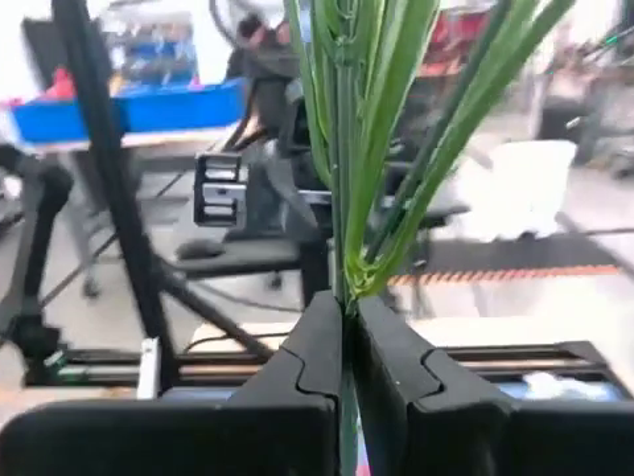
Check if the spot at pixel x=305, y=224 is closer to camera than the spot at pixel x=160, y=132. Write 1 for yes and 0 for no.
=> 1
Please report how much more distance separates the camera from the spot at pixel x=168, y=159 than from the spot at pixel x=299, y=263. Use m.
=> 1.96 m
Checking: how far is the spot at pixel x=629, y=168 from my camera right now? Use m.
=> 3.75 m
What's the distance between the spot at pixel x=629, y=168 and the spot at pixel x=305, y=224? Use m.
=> 4.45 m
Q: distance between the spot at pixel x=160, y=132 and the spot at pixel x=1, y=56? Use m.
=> 2.10 m
